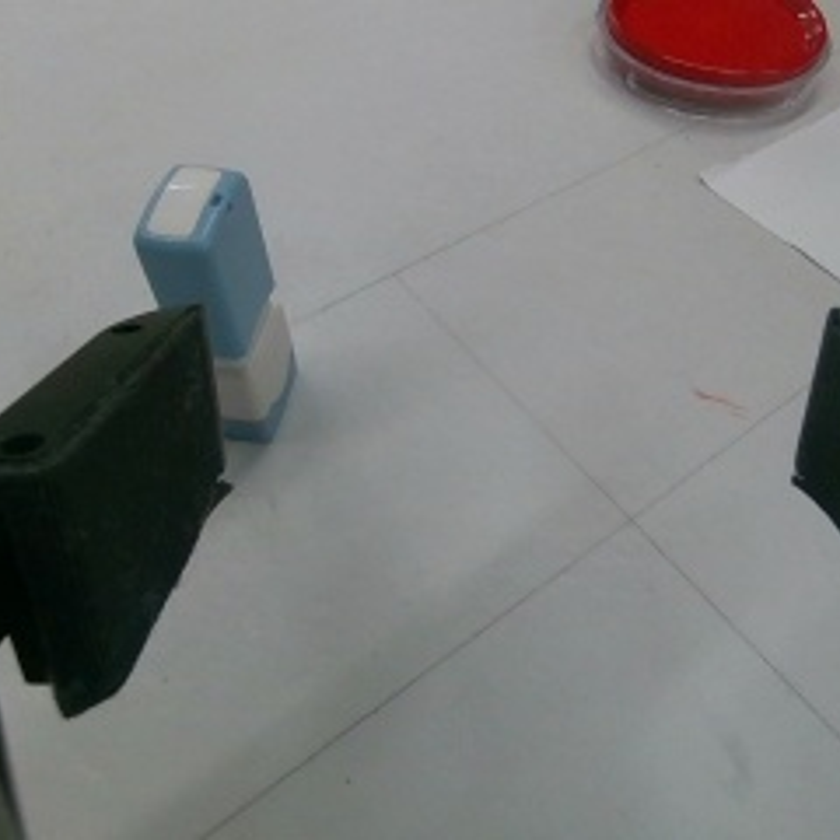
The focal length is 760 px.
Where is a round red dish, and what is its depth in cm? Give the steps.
Position in the image: (715, 54)
Edge pixels: (610, 54), (827, 54)
Span in pixels = 827 - 610 = 217 px
Real span: about 7.1 cm
Distance from the camera = focal length * real span / span in pixels = 760 * 7.1 / 217 = 24.9 cm
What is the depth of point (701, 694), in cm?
14.7
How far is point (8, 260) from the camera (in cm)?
20.4
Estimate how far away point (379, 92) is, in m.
0.253
